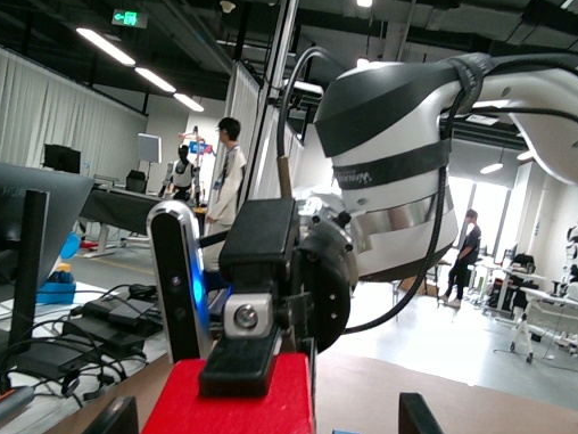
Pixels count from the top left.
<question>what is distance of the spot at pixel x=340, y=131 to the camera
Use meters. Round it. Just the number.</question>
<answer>0.38</answer>
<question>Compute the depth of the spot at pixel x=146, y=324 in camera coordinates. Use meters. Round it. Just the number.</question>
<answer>1.08</answer>
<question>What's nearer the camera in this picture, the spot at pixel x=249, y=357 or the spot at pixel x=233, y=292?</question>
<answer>spot at pixel x=249, y=357</answer>
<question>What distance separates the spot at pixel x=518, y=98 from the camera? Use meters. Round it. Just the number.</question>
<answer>0.42</answer>
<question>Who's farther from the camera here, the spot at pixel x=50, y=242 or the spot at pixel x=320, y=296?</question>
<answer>spot at pixel x=50, y=242</answer>
